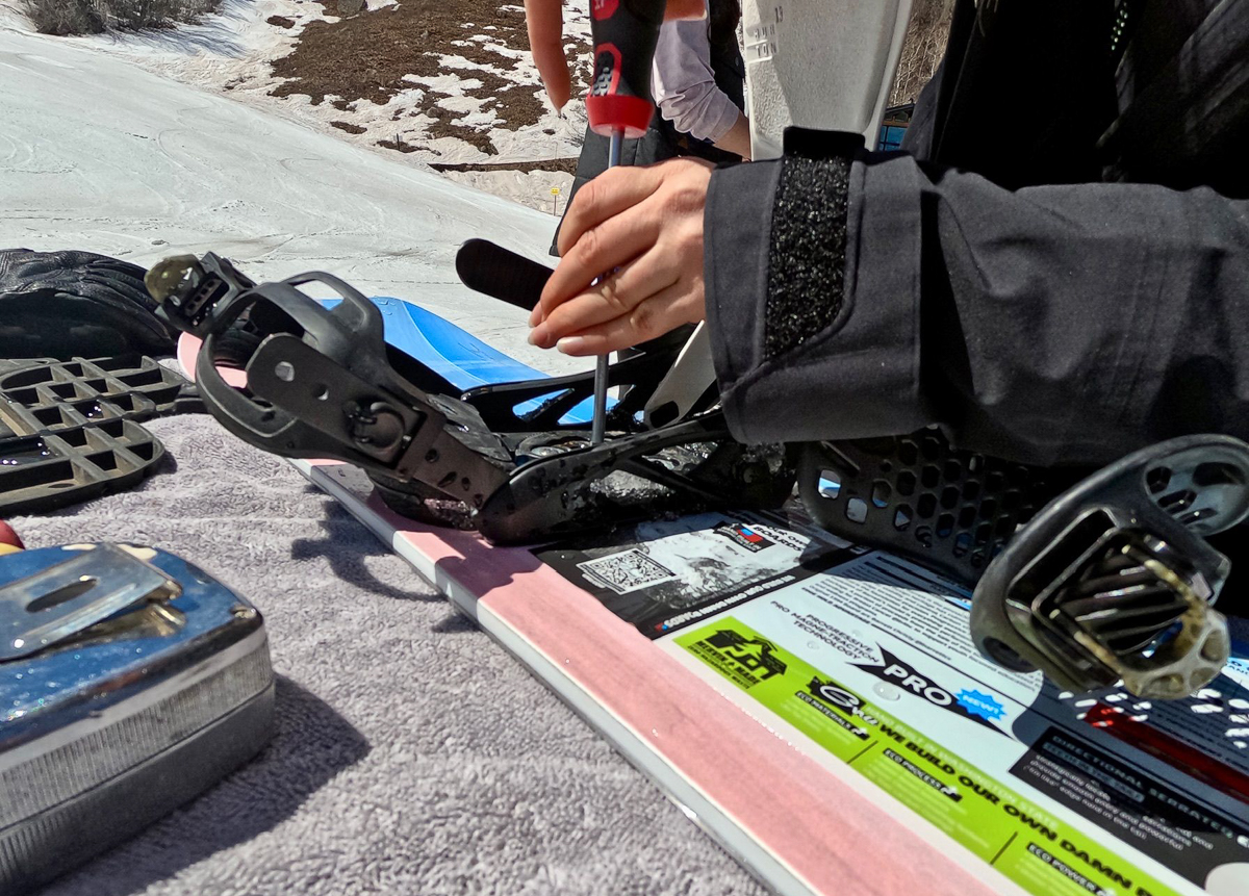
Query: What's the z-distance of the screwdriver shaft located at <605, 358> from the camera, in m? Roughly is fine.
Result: 0.36 metres
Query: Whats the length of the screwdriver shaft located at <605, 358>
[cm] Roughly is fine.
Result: 13 centimetres
